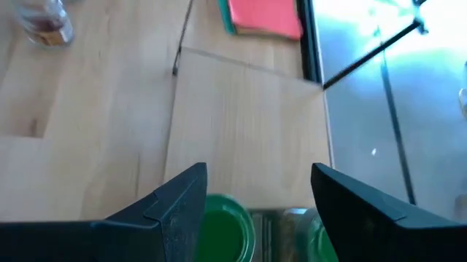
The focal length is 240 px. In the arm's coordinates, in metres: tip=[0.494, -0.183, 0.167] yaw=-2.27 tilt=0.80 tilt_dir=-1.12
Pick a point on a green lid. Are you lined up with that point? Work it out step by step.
Green lid: at (227, 232)
Spot straight below the gripper: (185, 199)
Error right in the picture ≈ -0.006 m, ignoring height (the point only appears right of the landing spot because of the viewpoint)
Error up in the picture ≈ -0.027 m
Picture right, in the arm's axes = (cos(yaw), sin(yaw)) = (cos(-2.27), sin(-2.27)) = (-0.644, -0.765)
Picture up, in the arm's axes = (-sin(yaw), cos(yaw)) = (0.765, -0.644)
Move = error right × picture right + error up × picture up = -0.006 × (-0.644, -0.765) + (-0.027) × (0.765, -0.644) = (-0.017, 0.022) m
Goal = tip + move = (0.494, -0.183) + (-0.017, 0.022) = (0.477, -0.161) m
Length of the move = √((-0.017)² + 0.022²) = 0.028 m
Lined up (within 0.02 m)? 0.028 ≥ 0.02, so no
